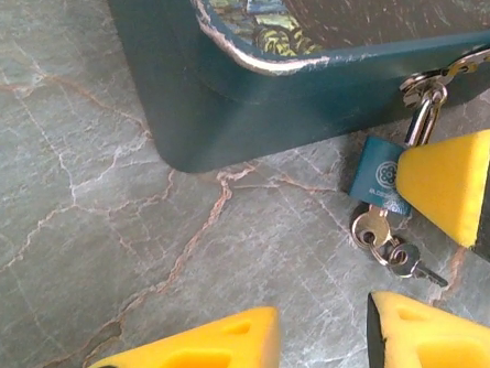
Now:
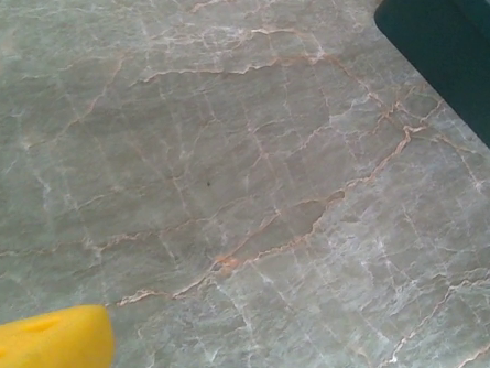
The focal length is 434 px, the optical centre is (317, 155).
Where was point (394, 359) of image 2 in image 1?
out of view
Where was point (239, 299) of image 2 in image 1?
out of view
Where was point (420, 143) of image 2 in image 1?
[249, 196]
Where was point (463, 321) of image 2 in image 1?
out of view
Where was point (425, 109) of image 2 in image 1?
hidden
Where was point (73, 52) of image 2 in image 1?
out of view
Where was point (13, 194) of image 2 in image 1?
out of view
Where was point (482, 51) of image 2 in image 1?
hidden
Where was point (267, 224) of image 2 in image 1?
out of view
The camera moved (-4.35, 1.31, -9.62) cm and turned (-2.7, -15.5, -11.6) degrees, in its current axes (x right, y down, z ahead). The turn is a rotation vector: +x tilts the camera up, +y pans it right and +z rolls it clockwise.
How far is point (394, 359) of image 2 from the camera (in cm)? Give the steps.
Same point in image 1: out of view, so can't triangulate
Estimated depth ~ 21.9 cm
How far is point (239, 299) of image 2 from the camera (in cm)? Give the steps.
Same point in image 1: out of view, so can't triangulate
Estimated depth ~ 20.6 cm
